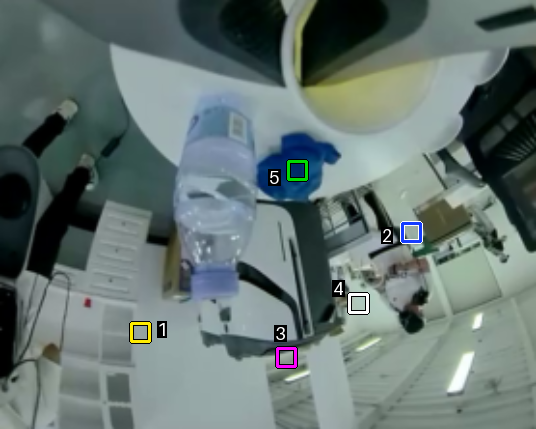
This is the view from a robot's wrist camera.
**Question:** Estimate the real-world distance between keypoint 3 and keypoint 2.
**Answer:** A straight line from keypoint 3 to keypoint 2 would be 3.97 metres long.

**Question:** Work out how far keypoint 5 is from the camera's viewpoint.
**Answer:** Relative to the camera, keypoint 5 sits at a depth of 0.26 metres.

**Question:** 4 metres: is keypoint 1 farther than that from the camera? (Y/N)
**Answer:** N

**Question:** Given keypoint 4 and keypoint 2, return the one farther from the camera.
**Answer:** For keypoint 4 versus keypoint 2, the deeper object is keypoint 4.

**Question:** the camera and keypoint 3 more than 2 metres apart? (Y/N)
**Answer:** Y

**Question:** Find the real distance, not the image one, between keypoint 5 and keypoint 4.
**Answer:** Taking depth into account, keypoint 5 and keypoint 4 are 5.95 metres apart.

